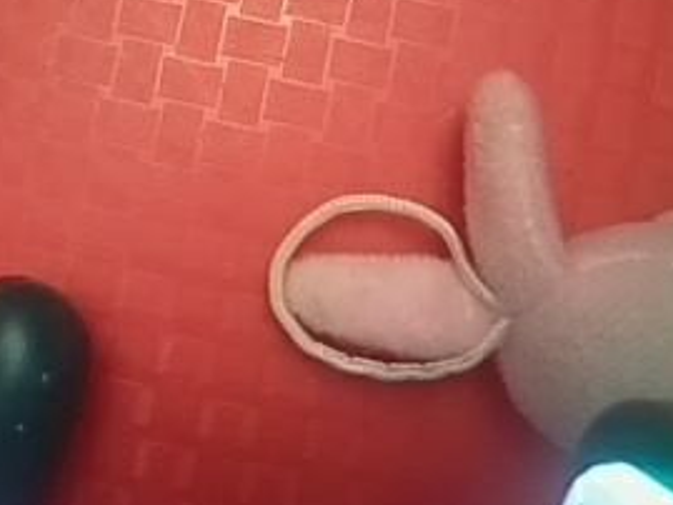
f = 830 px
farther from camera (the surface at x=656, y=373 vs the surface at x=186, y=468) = the surface at x=186, y=468
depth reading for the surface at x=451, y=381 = 135mm
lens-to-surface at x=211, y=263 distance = 130mm
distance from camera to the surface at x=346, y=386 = 133mm
